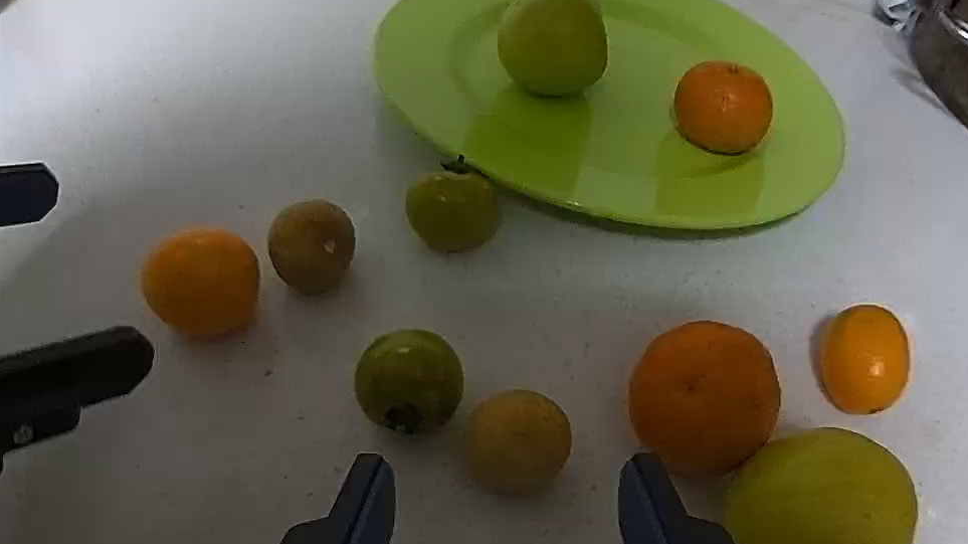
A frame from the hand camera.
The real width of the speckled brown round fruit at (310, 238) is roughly 1.1 inches.
